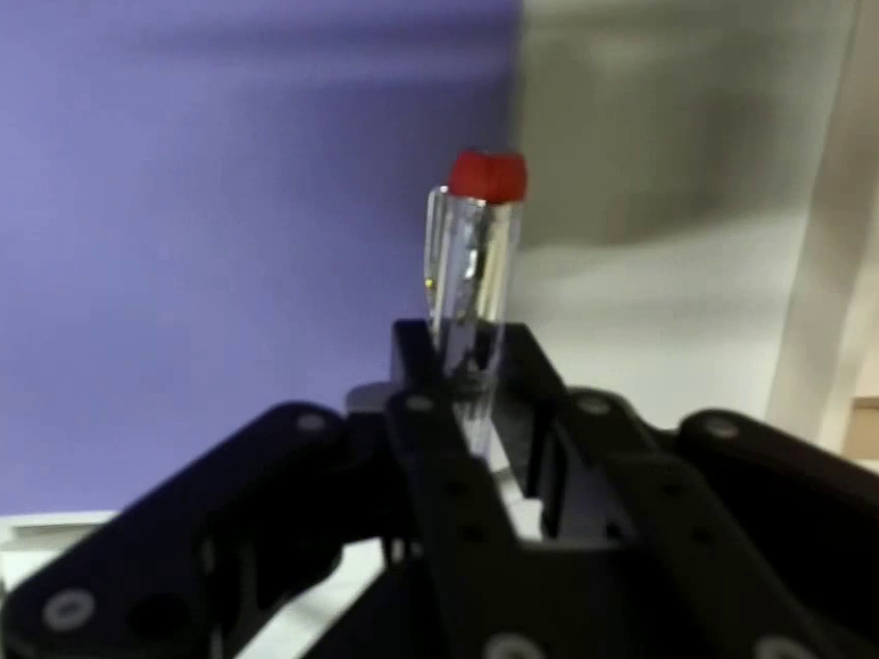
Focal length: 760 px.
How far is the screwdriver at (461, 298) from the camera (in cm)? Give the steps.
True size ≈ 1.6 cm
Endpoints: (426, 294), (504, 305)
Size in the image = √((504 - 426)² + (305 - 294)²) = 79 px
Depth = focal length × true size / size in the image = 760 × 1.6 / 79 = 15.4 cm
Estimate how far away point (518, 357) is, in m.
0.15
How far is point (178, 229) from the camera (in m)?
0.21
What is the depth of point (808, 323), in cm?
21.1
